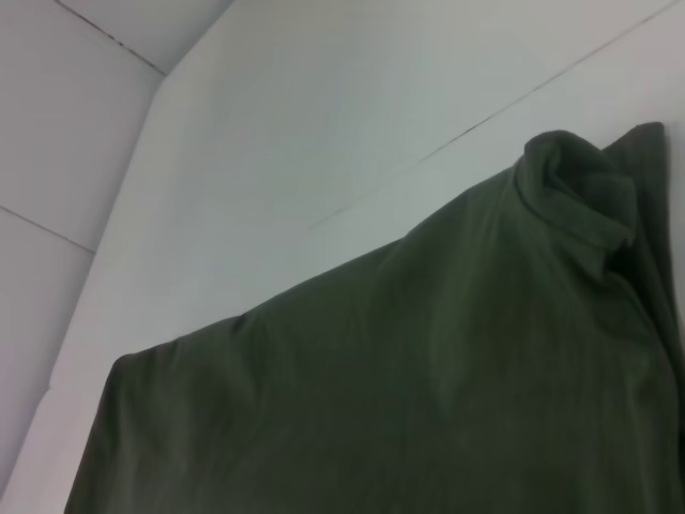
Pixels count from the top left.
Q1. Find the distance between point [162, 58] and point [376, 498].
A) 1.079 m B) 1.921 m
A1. A

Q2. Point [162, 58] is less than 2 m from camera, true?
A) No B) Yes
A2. B

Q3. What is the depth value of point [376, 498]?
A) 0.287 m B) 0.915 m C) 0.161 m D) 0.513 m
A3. A

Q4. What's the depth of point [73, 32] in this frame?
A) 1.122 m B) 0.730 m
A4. A

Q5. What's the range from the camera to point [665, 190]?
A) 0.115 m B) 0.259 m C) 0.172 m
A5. B

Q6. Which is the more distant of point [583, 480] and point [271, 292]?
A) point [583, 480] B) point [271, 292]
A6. B

